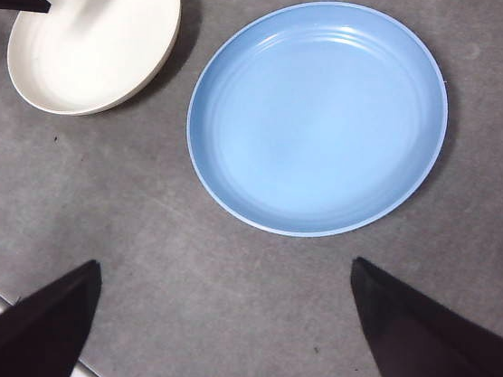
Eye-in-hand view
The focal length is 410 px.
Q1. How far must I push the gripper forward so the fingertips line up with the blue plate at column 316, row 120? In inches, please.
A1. ~9.0 in.

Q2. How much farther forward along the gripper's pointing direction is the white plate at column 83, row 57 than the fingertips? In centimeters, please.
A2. ~34.0 cm.

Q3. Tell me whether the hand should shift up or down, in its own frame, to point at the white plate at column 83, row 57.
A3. Up.

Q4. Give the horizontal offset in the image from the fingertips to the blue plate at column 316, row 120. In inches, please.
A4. Right: 2.9 in.

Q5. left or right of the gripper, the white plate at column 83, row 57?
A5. Left.

